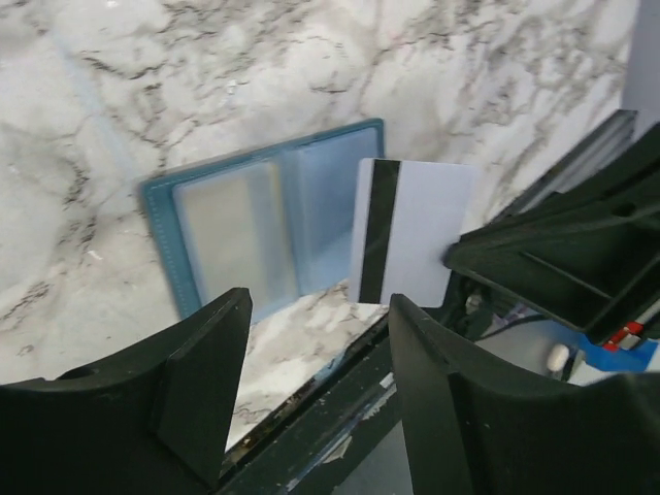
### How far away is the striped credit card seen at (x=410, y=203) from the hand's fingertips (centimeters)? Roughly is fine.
Close to 7 centimeters.

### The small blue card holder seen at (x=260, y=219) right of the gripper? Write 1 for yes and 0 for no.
0

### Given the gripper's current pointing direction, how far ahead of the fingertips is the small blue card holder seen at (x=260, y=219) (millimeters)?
About 78 millimeters along the axis.

